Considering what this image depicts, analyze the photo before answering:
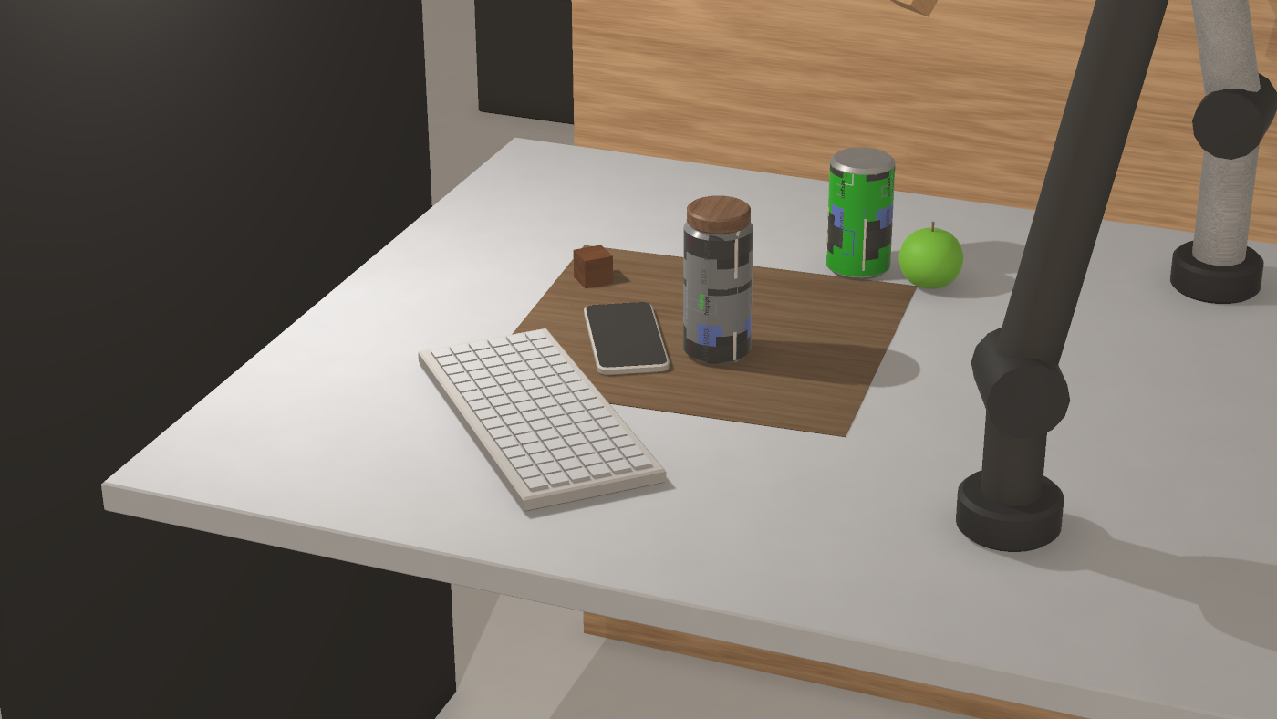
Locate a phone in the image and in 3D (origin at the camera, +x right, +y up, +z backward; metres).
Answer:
[626,338], at (-0.012, 0.020, -2.200)

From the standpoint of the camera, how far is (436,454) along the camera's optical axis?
6.617 feet

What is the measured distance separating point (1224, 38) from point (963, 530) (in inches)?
24.15

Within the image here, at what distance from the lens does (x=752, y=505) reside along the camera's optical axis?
1.936 metres

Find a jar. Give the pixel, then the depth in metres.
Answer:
[718,280], 2.121 metres

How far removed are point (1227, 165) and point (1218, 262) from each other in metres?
0.103

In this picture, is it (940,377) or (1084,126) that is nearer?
(1084,126)

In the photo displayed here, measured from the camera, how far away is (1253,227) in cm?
263.2

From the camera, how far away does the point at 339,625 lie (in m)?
2.746

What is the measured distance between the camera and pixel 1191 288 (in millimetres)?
2286

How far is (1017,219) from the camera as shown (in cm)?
247.6

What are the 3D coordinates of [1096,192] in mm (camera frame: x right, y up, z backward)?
(350, 127, -1742)

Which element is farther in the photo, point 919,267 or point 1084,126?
point 919,267

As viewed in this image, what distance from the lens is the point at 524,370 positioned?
2.125 meters

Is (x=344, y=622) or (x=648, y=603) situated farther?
(x=344, y=622)

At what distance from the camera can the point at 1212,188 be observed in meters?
2.252

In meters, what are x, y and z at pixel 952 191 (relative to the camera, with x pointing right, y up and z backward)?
(0.378, 0.203, -2.751)

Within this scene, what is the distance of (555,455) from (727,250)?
0.273m

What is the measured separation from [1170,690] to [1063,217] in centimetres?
36.5
